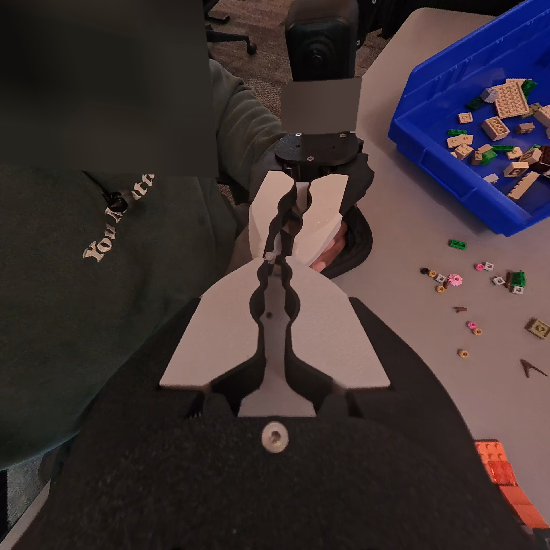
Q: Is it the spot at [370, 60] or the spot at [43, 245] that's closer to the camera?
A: spot at [43, 245]
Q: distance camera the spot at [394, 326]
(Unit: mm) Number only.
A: 275
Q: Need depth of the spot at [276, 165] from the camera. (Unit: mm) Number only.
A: 200
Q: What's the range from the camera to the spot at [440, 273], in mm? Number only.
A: 286
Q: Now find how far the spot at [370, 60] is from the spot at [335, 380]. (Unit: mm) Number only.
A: 1941
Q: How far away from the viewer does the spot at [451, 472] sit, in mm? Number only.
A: 47
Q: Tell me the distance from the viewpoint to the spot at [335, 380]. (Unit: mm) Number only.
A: 64
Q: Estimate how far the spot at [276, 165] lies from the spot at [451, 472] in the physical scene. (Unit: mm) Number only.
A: 207
